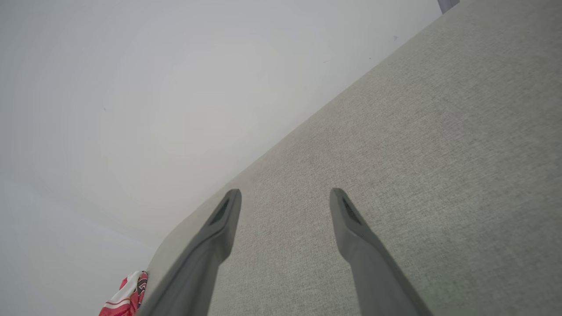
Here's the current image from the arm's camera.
Of the point at 484,78 and the point at 190,12, the one nearer the lens is the point at 484,78.
The Euclidean distance from the point at 206,271 to the point at 190,12 measures fifty-five centimetres.
The distance from the camera to the point at 206,271 is seven centimetres.
